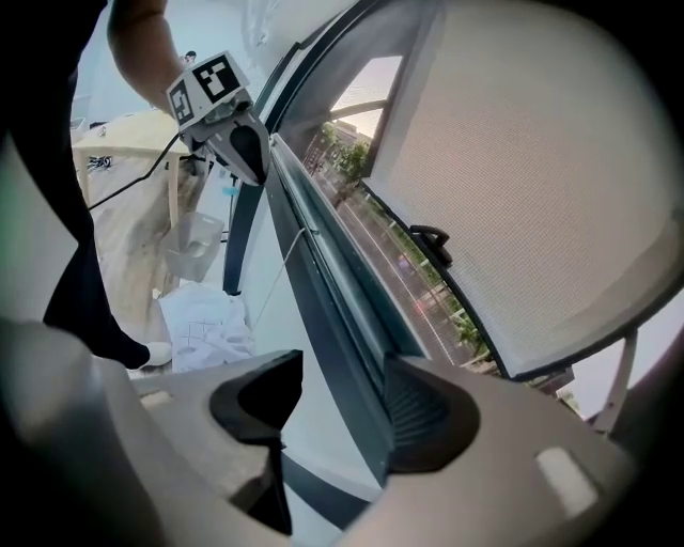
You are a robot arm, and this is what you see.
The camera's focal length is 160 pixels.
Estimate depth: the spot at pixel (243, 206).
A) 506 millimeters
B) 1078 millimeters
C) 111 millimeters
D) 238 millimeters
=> A)
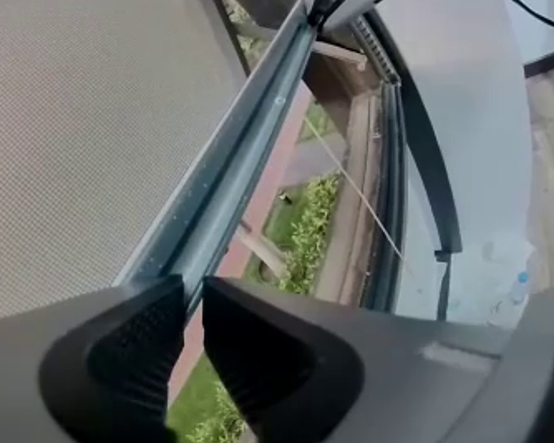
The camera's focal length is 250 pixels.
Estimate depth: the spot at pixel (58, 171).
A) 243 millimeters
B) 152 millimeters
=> A)
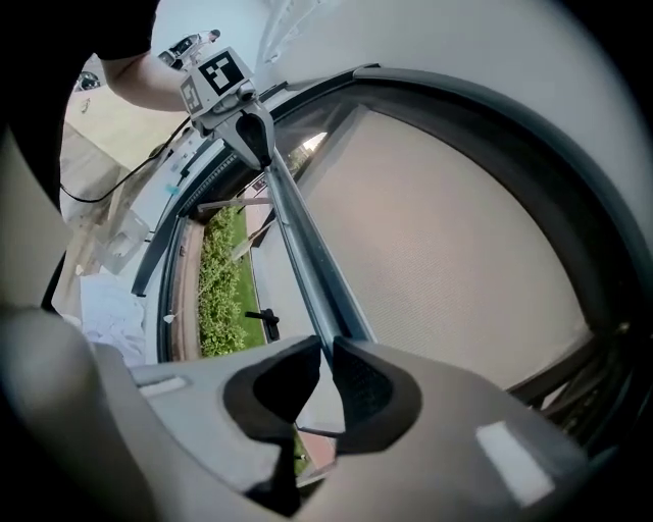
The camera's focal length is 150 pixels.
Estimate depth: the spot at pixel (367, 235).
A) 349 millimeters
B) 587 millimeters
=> A)
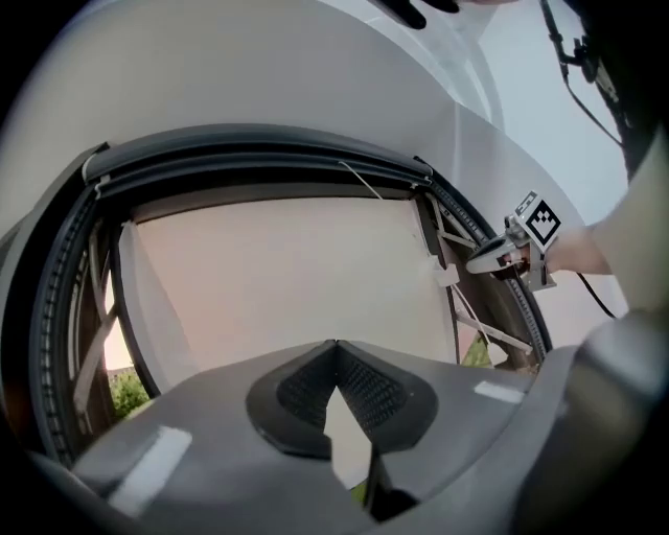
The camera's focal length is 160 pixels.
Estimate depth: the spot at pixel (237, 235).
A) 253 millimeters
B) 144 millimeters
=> A)
